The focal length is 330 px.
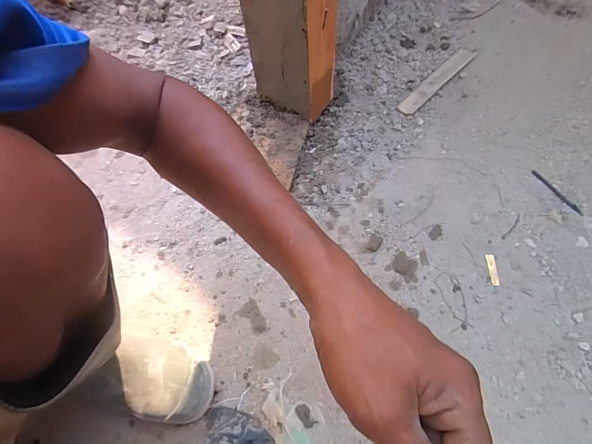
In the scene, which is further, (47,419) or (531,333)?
(531,333)

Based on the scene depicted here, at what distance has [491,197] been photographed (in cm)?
65.1

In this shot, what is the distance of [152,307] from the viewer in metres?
0.559

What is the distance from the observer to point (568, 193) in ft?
2.117

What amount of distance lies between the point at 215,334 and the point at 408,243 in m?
0.385

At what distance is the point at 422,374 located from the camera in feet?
0.532

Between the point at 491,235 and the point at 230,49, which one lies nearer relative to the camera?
the point at 491,235

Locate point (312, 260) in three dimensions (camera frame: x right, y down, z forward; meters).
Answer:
(0.010, 0.023, 0.197)

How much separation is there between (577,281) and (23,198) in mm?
748

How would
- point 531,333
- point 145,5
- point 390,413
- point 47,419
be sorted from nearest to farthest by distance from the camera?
point 390,413
point 47,419
point 531,333
point 145,5

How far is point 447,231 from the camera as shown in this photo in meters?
0.626

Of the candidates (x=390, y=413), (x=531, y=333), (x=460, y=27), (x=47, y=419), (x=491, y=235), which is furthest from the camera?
(x=460, y=27)

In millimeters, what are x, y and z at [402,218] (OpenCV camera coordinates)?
(210, -7, 644)

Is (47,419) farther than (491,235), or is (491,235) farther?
(491,235)

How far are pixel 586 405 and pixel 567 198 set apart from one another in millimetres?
368

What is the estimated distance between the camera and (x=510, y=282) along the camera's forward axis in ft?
1.895

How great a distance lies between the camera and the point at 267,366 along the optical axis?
0.519 m

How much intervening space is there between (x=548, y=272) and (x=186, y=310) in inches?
25.09

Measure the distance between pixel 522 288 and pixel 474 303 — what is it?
90 millimetres

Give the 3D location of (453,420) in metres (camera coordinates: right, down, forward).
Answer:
(0.077, 0.097, 0.160)

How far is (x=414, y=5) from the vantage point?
2.930 ft

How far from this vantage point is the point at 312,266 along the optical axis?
0.196 metres

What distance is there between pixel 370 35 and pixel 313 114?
0.288m
